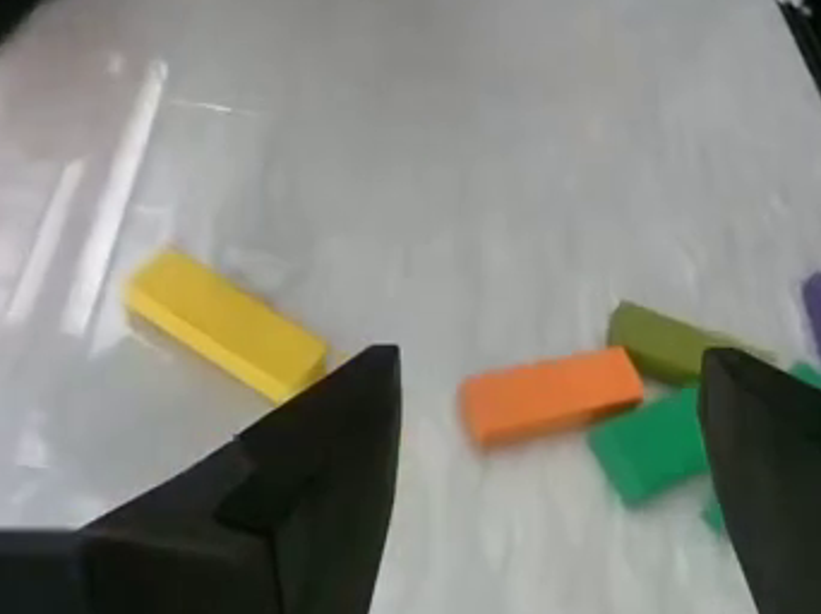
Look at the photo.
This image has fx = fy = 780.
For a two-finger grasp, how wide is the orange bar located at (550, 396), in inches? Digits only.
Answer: 1.0
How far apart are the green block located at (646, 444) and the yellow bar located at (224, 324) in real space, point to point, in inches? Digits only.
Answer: 6.5
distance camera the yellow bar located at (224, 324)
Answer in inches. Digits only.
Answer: 11.1
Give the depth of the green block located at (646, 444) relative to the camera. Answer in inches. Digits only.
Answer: 11.7
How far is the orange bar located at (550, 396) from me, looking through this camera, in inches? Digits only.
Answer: 11.8
